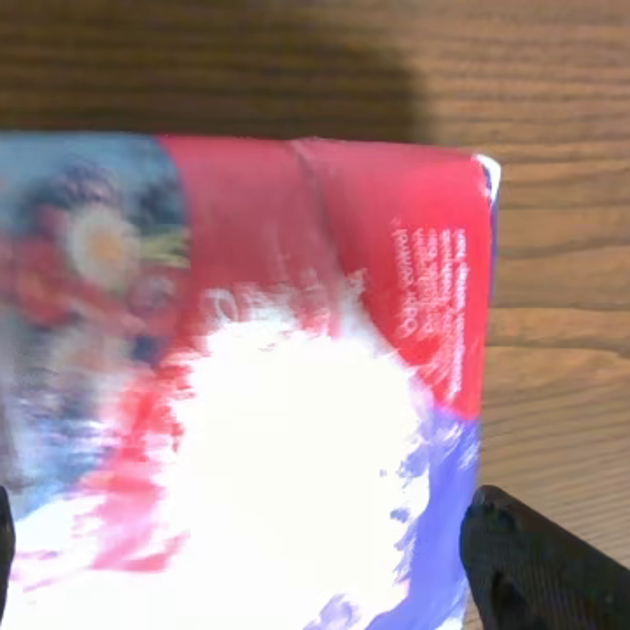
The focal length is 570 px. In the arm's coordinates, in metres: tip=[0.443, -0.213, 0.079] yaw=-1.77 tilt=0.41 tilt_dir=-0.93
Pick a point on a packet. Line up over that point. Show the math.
Packet: pixel (226, 287)
Where the gripper would land: (196, 455)
Error right in the picture ≈ 0.006 m
Error up in the picture ≈ 0.036 m
Picture right, in the arm's axes = (cos(yaw), sin(yaw)) = (cos(-1.77), sin(-1.77)) = (-0.198, -0.980)
Picture up, in the arm's axes = (-sin(yaw), cos(yaw)) = (0.980, -0.198)
Move = error right * picture right + error up * picture up = 0.006 * (-0.198, -0.980) + 0.036 * (0.980, -0.198) = (0.034, -0.013) m
New position = tip + move = (0.443, -0.213) + (0.034, -0.013) = (0.477, -0.226) m
Length of the move = sqrt(0.034^2 + (-0.013)^2) = 0.036 m
Lined up before moving (within 0.02 m)? 0.036 >= 0.02, so no
